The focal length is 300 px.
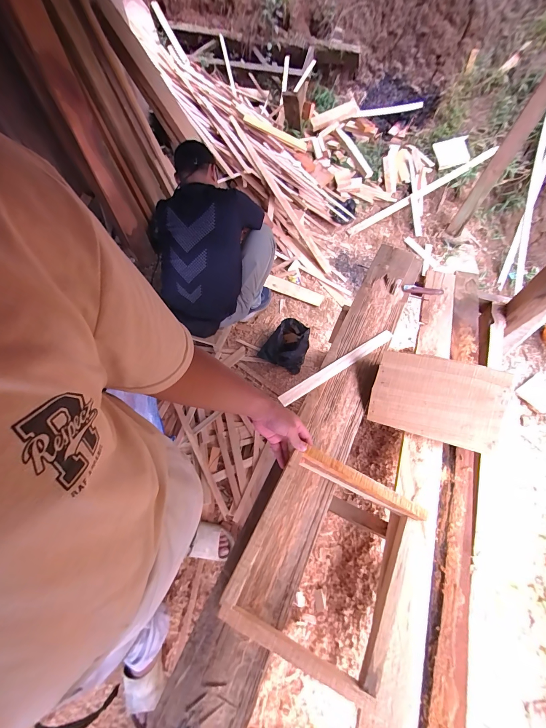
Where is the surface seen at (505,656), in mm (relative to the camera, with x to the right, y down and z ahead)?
(1132, 1423, 1442)

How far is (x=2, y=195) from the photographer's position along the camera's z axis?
6.19 inches

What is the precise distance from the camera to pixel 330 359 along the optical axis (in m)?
0.85

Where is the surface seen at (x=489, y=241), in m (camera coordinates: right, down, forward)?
(1.435, -0.810, 1.962)

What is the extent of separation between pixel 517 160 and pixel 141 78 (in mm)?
2244

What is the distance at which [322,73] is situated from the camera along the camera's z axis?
2.10 meters

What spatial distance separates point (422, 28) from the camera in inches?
67.02

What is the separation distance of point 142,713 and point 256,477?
0.76m

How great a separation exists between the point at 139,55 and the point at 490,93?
6.491 ft

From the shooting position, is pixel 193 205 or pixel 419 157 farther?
pixel 419 157

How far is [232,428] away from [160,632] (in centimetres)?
72.7

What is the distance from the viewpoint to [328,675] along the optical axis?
50.8cm

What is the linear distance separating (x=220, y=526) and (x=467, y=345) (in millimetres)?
1095

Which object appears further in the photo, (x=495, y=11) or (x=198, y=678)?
(x=495, y=11)

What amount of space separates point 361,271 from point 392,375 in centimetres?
129.8

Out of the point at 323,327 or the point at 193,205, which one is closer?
the point at 193,205

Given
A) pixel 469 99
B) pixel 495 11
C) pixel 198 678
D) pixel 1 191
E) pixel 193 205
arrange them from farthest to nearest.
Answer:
pixel 469 99 > pixel 495 11 > pixel 193 205 > pixel 198 678 > pixel 1 191

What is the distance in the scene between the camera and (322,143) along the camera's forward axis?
6.901ft

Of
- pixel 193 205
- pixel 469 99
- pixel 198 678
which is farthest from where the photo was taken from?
pixel 469 99

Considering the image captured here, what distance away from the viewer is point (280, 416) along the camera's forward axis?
59.9cm

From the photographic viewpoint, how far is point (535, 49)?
1519 mm

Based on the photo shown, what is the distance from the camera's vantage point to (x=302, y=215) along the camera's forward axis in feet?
6.55

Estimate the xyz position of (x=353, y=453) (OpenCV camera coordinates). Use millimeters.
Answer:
(292, 322, 1072)
